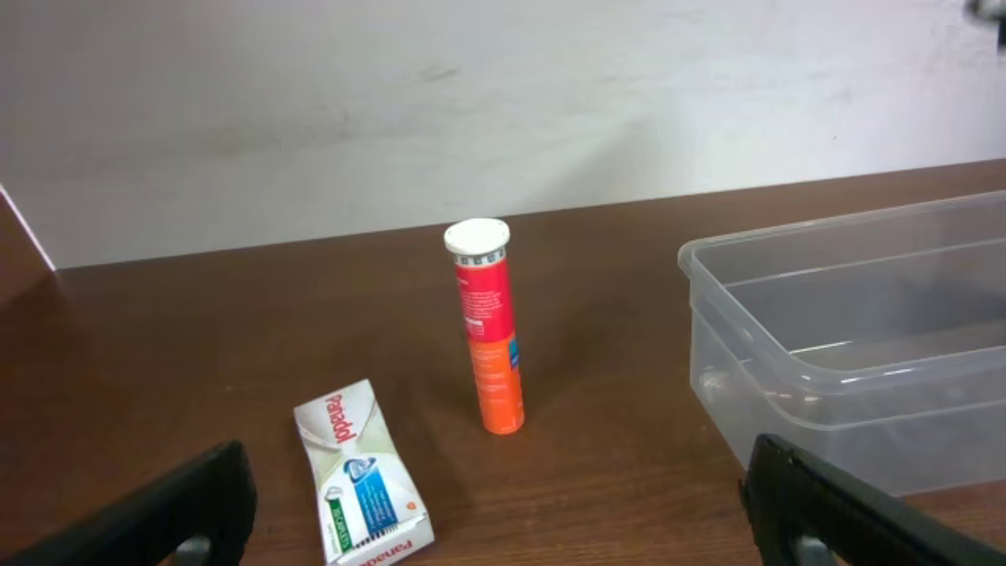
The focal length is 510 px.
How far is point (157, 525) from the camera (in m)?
0.070
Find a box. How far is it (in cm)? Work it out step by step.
Pixel: (371, 510)
Opposite edges: (317, 496), (401, 462)
Apparent span = sqrt((401 - 317)**2 + (496 - 462)**2) = 91 px
Real span ~ 4.5 cm
Depth = focal length * real span / apparent span = 510 * 4.5 / 91 = 25.2 cm
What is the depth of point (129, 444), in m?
0.356
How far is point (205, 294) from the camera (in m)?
0.541
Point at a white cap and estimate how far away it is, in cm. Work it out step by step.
Pixel: (477, 236)
Opposite edges: (444, 237), (508, 237)
Apparent span = 508 - 444 = 64 px
Real span ~ 3.4 cm
Depth = focal length * real span / apparent span = 510 * 3.4 / 64 = 27.1 cm
